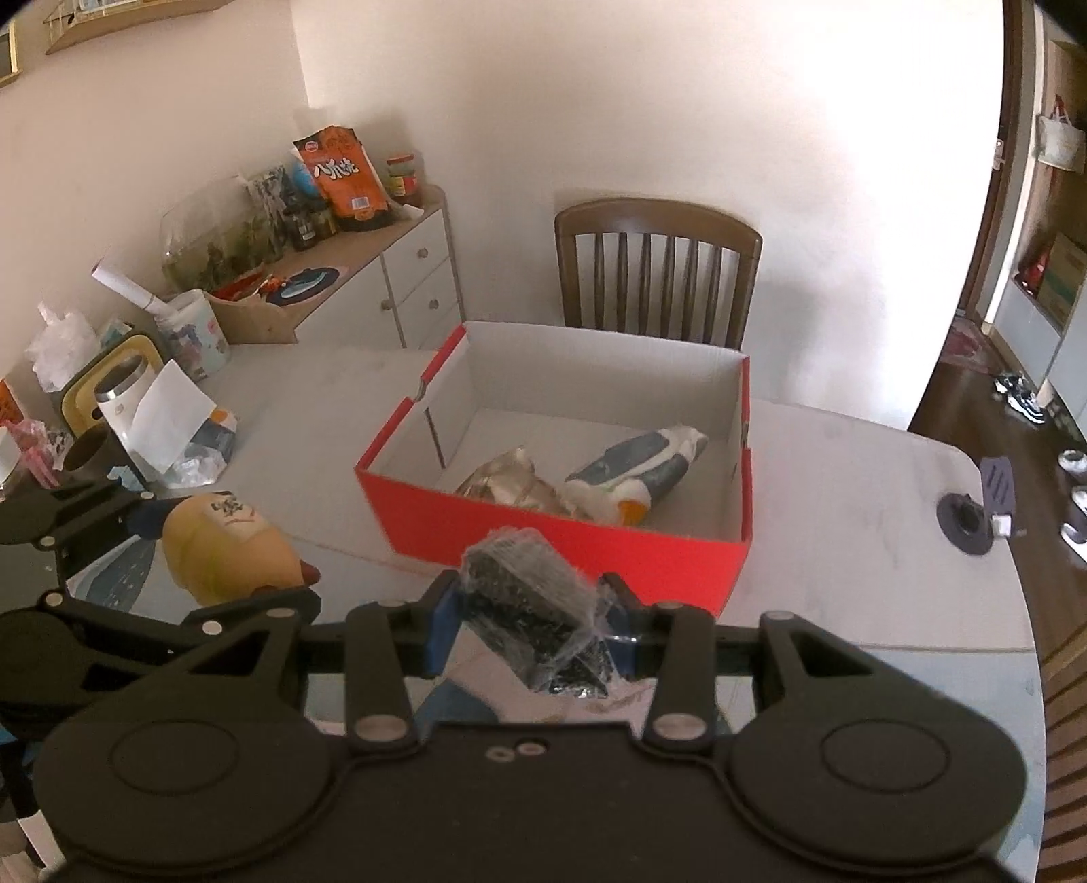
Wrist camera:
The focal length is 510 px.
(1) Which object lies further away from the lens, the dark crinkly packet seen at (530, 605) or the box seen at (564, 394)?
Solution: box
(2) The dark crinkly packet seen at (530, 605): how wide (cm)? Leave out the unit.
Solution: 2.9
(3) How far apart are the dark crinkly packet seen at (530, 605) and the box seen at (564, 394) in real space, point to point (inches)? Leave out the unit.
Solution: 16.2
